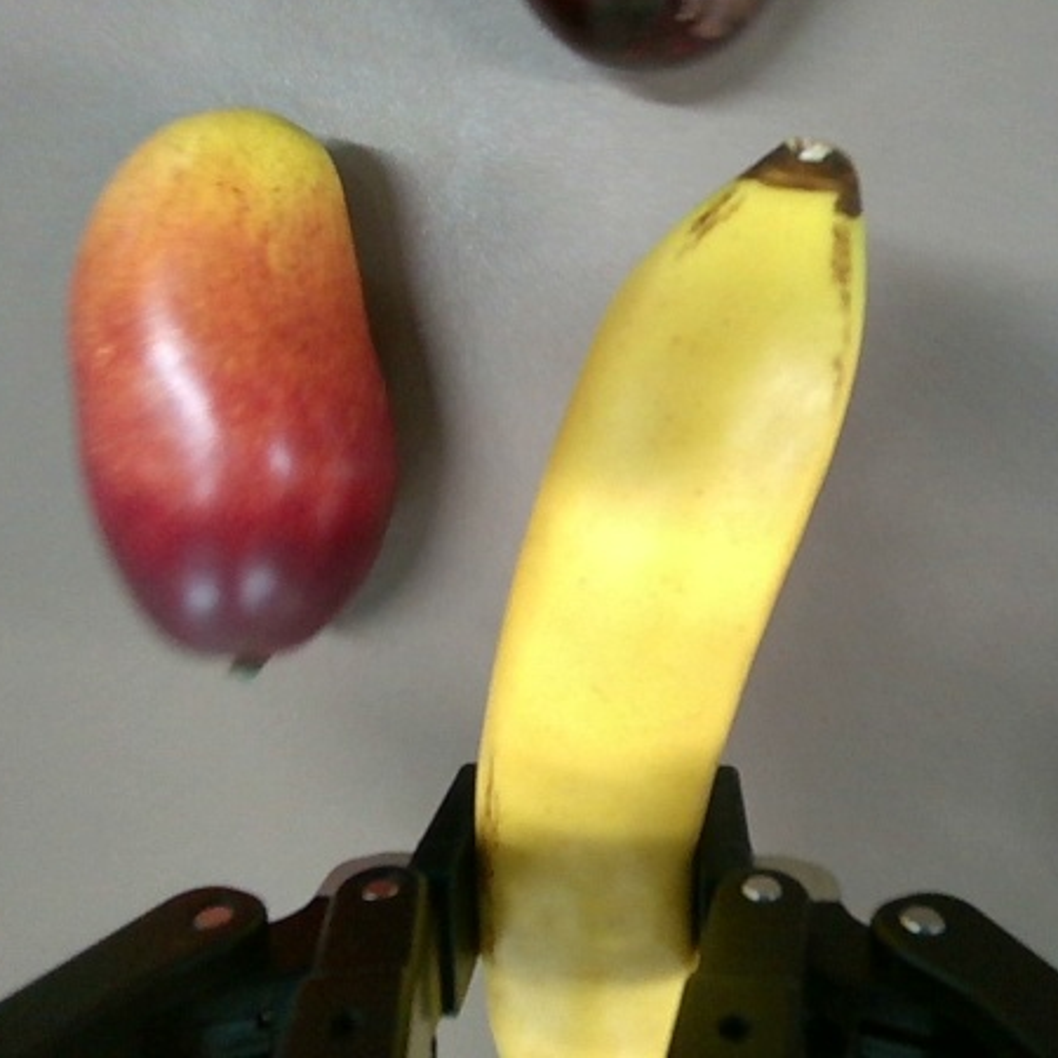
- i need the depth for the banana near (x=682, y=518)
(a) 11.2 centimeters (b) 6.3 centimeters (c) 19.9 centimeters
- a
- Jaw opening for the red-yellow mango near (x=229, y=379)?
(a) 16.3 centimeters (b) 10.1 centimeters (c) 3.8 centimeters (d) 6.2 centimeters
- d
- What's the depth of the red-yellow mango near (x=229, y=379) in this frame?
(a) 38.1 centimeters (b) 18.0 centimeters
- b
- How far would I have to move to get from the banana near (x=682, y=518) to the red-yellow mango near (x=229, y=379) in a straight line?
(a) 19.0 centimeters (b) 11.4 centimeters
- b
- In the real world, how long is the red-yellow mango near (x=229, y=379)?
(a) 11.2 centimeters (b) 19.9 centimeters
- a
